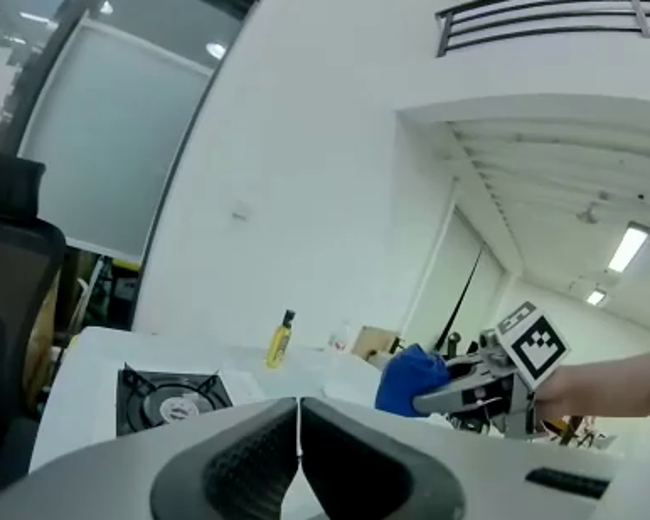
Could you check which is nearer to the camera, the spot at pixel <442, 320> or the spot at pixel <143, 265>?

The spot at pixel <143, 265>

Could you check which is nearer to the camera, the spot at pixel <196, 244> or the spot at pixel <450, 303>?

The spot at pixel <196, 244>

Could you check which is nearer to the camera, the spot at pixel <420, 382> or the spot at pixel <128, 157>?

The spot at pixel <420, 382>

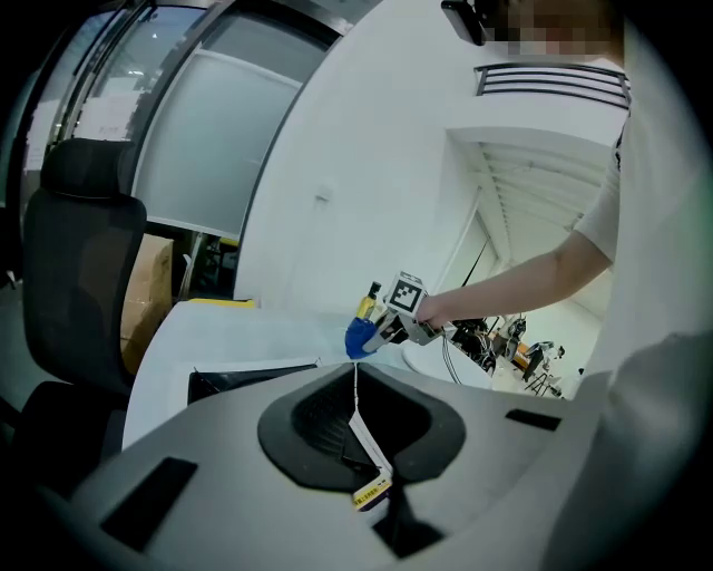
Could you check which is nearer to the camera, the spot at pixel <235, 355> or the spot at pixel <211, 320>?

The spot at pixel <235, 355>

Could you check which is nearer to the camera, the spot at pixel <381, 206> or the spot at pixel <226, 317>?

The spot at pixel <226, 317>

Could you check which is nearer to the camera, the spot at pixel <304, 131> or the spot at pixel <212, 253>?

The spot at pixel <304, 131>

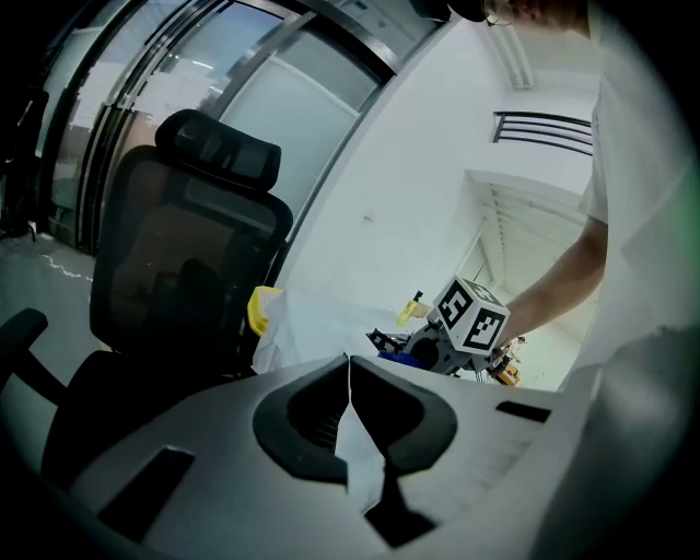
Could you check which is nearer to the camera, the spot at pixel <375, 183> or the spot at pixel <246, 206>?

The spot at pixel <246, 206>

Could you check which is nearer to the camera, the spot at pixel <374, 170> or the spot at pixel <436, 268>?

The spot at pixel <374, 170>

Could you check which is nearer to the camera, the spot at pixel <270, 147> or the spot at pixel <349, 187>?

The spot at pixel <270, 147>

